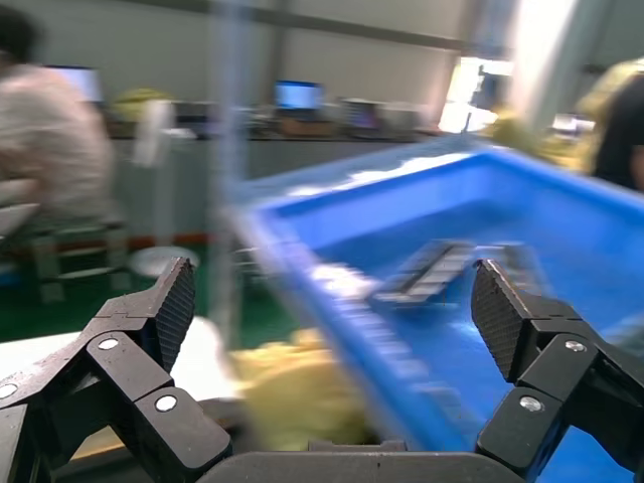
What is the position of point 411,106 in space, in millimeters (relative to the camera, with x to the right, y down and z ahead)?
(679, -1036, 3388)

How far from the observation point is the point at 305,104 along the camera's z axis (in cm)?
288.5

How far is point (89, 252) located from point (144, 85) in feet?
3.57

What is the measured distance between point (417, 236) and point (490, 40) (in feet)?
11.15

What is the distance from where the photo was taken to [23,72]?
1752 millimetres

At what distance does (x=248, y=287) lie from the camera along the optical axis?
8.413 feet

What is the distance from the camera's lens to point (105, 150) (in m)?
1.97

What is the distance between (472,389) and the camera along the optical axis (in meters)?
0.35

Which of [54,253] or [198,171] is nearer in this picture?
[54,253]

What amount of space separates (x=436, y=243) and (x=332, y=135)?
7.972 ft

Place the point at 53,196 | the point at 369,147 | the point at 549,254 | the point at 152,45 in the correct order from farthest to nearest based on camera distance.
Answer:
the point at 369,147 > the point at 152,45 > the point at 53,196 > the point at 549,254

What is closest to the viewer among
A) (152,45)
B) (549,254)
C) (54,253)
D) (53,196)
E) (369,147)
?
(549,254)

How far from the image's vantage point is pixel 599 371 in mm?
101

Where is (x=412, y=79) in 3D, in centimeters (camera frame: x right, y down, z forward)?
(68.9, -124.1, 339.9)

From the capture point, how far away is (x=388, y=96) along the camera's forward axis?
3384 millimetres

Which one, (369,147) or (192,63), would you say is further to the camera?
(369,147)

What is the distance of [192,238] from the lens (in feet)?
9.41

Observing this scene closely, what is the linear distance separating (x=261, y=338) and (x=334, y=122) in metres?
1.52

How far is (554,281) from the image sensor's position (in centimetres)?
47.3

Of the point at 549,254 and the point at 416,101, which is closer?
the point at 549,254

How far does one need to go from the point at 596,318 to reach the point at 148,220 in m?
2.62

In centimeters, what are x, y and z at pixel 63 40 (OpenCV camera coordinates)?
(-144.4, -112.2, 240.7)

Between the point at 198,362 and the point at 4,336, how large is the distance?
64.22 inches
